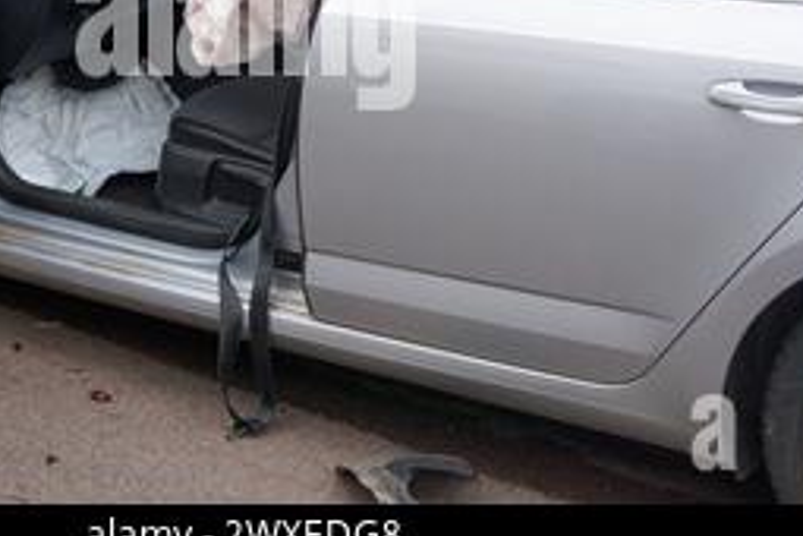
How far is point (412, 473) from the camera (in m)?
3.410
